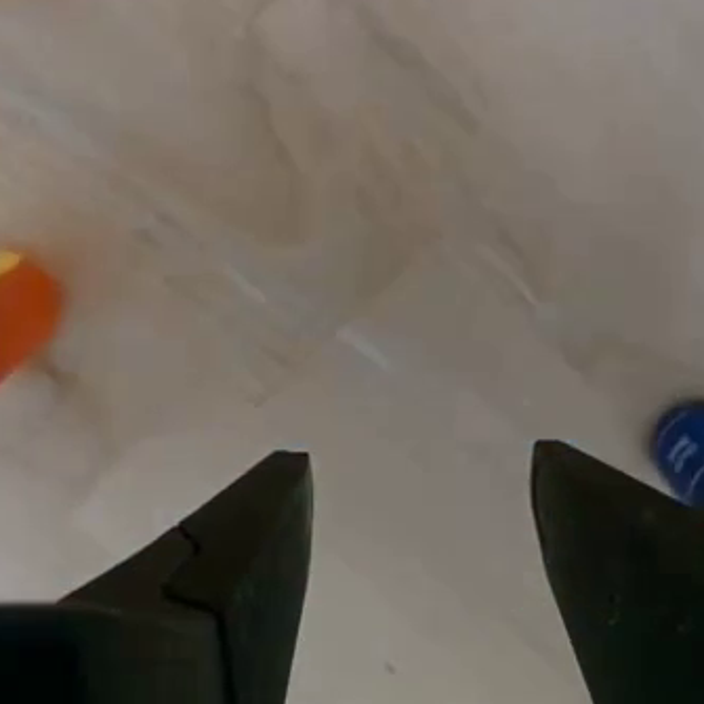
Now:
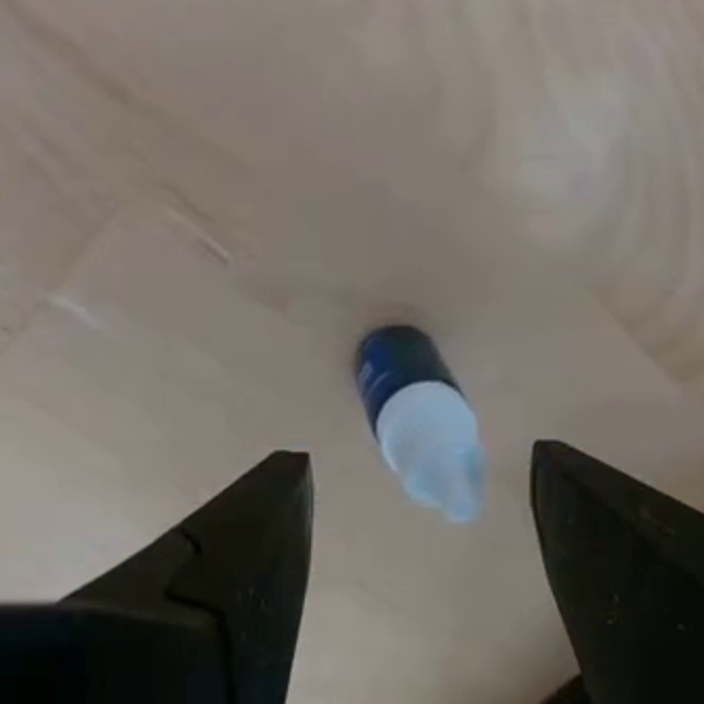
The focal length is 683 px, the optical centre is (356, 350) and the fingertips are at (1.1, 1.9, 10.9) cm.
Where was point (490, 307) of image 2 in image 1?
out of view
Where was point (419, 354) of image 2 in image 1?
out of view
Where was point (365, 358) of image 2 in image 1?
[677, 433]
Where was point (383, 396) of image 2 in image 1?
out of view
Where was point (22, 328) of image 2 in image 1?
[303, 362]
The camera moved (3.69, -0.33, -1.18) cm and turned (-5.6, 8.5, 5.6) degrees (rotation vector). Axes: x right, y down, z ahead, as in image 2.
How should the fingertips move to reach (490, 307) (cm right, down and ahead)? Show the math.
Match in image 1: out of view, so can't triangulate
Depth ≈ 14.5 cm
Right of the camera = (x - centre x) * depth / focal length = (490 - 356) * 14.5 / 683 = 2.8 cm
Down from the camera = (y - centre y) * depth / focal length = (307 - 350) * 14.5 / 683 = -0.9 cm
Offset = (right, down, depth) - fingertips = (2.8, -0.9, 14.5) - (1.1, 1.9, 10.9) = (1.7, -2.8, 3.6) cm
Between the fingers? no
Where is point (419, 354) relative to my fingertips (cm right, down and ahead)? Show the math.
Match in image 1: out of view, so can't triangulate
Depth ≈ 13.9 cm
Right of the camera = (x - centre x) * depth / focal length = (419 - 356) * 13.9 / 683 = 1.3 cm
Down from the camera = (y - centre y) * depth / focal length = (354 - 350) * 13.9 / 683 = 0.1 cm
Offset = (right, down, depth) - fingertips = (1.3, 0.1, 13.9) - (1.1, 1.9, 10.9) = (0.2, -1.8, 3.0) cm
Between the fingers? no
